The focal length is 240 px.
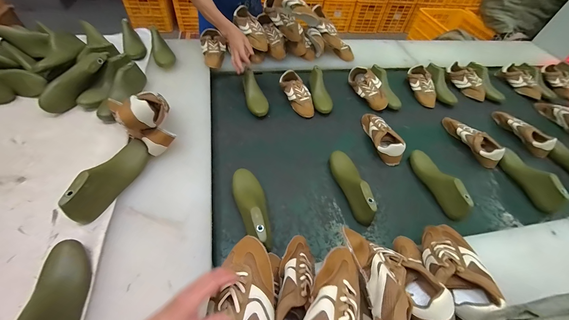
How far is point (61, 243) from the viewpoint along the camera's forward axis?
0.504 meters

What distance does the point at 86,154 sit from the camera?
26.13 inches

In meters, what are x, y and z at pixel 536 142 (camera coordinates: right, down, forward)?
(0.967, -0.066, 0.918)

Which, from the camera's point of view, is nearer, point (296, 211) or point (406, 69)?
point (296, 211)

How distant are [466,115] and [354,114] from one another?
1.681 feet

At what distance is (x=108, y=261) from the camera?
51.4 centimetres

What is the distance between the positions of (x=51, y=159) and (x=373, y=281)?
83.2cm

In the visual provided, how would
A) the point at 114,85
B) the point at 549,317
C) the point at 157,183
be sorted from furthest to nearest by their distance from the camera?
the point at 114,85, the point at 157,183, the point at 549,317

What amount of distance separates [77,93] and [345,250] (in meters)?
0.925

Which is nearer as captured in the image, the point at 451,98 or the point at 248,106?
the point at 248,106

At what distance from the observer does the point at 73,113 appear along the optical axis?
2.502 ft

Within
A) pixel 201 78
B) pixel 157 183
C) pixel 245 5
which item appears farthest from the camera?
pixel 245 5

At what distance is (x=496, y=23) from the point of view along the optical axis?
1655mm

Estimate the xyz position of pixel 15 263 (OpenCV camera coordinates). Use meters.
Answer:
(-0.557, 0.215, 0.494)

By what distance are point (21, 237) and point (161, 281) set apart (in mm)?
325

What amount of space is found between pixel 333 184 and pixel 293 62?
0.642 meters

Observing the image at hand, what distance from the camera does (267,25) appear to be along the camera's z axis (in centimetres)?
108.2

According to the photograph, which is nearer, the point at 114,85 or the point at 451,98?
the point at 114,85

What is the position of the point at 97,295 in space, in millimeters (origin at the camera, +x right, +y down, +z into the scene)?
(-372, 271, 476)

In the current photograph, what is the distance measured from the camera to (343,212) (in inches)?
27.87

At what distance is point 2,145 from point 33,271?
1.302 feet

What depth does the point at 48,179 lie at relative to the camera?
615 mm

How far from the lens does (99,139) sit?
0.700 metres
